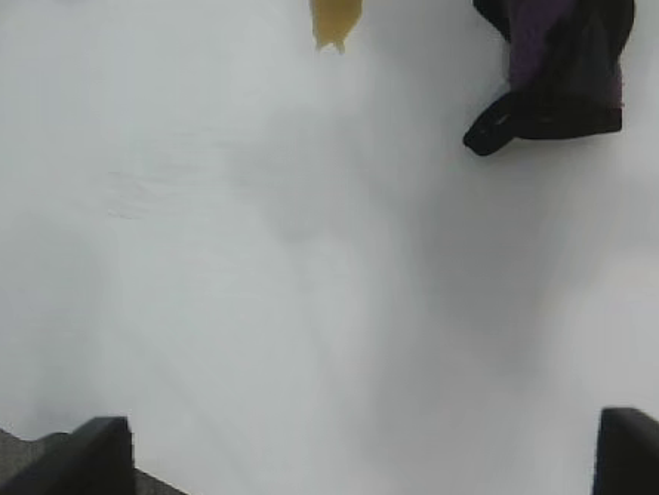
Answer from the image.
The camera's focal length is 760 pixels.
Estimate depth: point x=459, y=166. -> 32.5cm
I'm wondering how far point x=627, y=116 is from point x=507, y=448. -> 14.6cm
How far is point x=627, y=116 from where the picture was taken? -> 28.5cm
Find the depth of point x=483, y=273. -> 32.4cm
